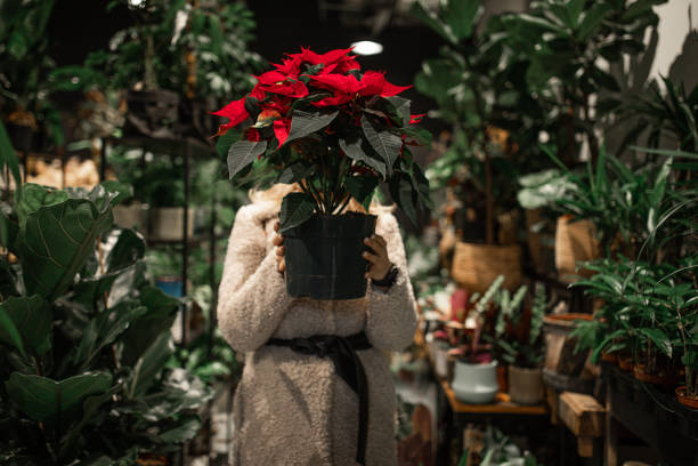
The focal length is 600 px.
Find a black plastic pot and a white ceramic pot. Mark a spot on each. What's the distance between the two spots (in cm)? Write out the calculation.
Black plastic pot: pixel (327, 257), depth ≈ 124.1 cm
White ceramic pot: pixel (476, 383), depth ≈ 214.8 cm
Difference in the image plane ≈ 70.1 cm
Depth difference = 214.8 - 124.1 = 90.7 cm
Distance = sqrt(difference in the image plane^2 + depth difference^2) = sqrt(70.1^2 + 90.7^2) = 114.6 cm
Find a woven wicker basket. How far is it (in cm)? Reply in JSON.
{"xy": [486, 265], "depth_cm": 245.7}
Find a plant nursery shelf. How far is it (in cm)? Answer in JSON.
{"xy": [164, 145], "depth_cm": 247.2}
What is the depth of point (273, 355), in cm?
150.9
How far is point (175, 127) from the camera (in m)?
2.288
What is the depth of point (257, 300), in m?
1.448
